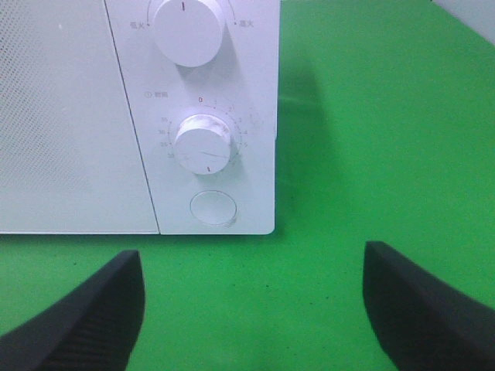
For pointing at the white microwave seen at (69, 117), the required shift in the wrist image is up.
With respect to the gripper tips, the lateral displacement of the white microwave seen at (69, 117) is 113 millimetres left.
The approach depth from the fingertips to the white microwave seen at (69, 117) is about 150 millimetres.
